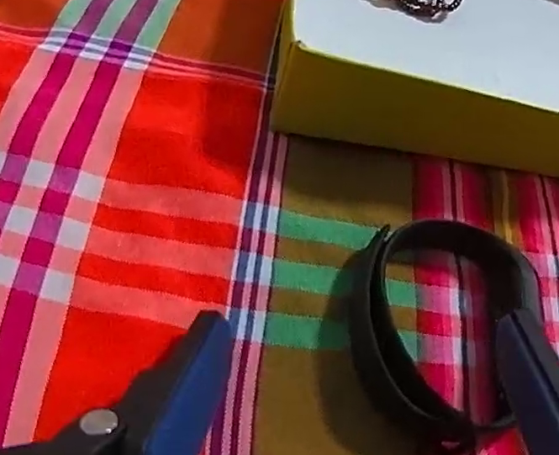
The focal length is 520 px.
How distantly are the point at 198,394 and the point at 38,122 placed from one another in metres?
0.102

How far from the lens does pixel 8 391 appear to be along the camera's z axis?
0.109 m

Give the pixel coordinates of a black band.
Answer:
[437, 330]

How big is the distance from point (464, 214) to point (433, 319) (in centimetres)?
4.1

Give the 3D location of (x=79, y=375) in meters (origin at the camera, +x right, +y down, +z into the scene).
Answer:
(-0.049, 0.036, 0.115)

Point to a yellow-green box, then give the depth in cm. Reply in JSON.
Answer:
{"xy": [538, 129], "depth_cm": 14.6}

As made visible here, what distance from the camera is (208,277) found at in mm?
134

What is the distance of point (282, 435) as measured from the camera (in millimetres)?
117

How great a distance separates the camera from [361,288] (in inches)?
5.13

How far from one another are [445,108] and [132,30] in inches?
4.52

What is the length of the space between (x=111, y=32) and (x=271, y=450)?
0.148 metres

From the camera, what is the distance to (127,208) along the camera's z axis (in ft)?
0.460

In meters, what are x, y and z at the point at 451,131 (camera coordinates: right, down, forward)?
(0.053, -0.029, 0.151)

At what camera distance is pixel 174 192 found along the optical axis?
0.476 feet

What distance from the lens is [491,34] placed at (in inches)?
8.34

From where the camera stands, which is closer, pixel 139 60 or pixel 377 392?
pixel 377 392

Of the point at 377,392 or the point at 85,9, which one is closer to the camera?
the point at 377,392

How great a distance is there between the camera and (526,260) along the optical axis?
14.1 centimetres
